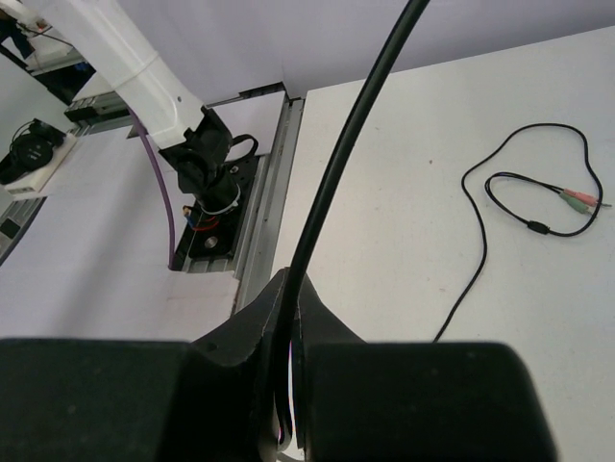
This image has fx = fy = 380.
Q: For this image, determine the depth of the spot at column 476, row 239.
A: Roughly 42.2 centimeters from the viewpoint.
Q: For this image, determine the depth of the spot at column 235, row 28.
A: Roughly 68.1 centimeters from the viewpoint.
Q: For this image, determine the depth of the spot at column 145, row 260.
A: Roughly 56.9 centimeters from the viewpoint.
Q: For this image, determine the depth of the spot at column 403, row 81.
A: Roughly 65.4 centimeters from the viewpoint.
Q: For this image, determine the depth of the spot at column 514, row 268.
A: Roughly 38.8 centimeters from the viewpoint.
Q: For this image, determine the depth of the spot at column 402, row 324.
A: Roughly 38.7 centimeters from the viewpoint.
